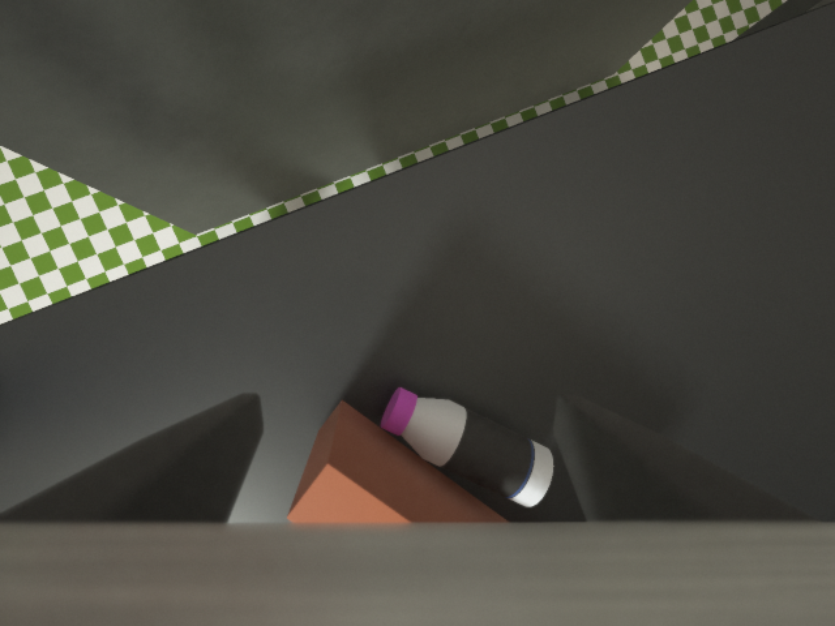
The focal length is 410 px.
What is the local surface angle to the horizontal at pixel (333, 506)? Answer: About 0°.
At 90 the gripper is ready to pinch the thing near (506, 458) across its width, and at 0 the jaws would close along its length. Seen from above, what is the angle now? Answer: About 27°.
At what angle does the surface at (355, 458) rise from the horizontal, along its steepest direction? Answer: About 90°.
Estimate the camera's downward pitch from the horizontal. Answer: About 82°.
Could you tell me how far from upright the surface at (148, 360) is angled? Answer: About 90°.
